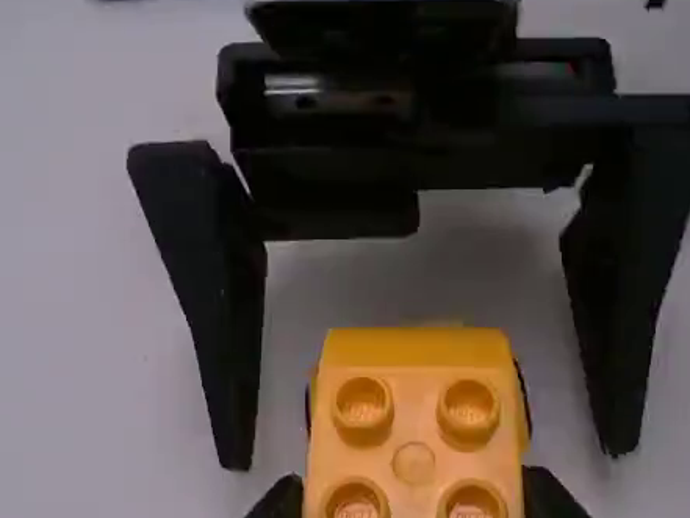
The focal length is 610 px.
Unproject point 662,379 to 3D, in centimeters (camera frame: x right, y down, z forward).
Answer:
(10.0, 3.8, 18.1)

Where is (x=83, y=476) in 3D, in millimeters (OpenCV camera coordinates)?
(-80, 67, 194)

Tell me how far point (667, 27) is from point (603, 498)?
0.275 metres

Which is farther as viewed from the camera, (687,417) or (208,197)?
(687,417)

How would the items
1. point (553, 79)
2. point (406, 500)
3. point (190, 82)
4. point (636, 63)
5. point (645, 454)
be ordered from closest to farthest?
point (406, 500) < point (553, 79) < point (645, 454) < point (636, 63) < point (190, 82)

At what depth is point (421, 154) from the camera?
156mm

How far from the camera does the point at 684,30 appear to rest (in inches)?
12.52

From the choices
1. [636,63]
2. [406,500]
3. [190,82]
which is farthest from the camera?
[190,82]

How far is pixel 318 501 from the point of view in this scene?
86mm

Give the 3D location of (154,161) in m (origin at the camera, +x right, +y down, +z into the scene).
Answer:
(-0.042, -0.021, 0.142)

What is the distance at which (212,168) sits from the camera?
14.4 centimetres

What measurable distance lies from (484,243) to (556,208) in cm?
3.5

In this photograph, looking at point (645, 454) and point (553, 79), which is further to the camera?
point (645, 454)

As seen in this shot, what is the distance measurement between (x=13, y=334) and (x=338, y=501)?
0.199m

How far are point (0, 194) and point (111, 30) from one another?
0.160 m

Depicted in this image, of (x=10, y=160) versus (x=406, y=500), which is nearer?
(x=406, y=500)

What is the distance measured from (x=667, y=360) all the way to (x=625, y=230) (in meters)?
0.071

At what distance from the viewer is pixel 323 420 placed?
9.3 centimetres

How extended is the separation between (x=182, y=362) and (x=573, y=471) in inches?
5.28

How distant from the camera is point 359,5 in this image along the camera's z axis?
87 millimetres

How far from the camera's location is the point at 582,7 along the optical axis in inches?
13.74

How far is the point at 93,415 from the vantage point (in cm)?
20.9

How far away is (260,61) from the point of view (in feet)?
0.489
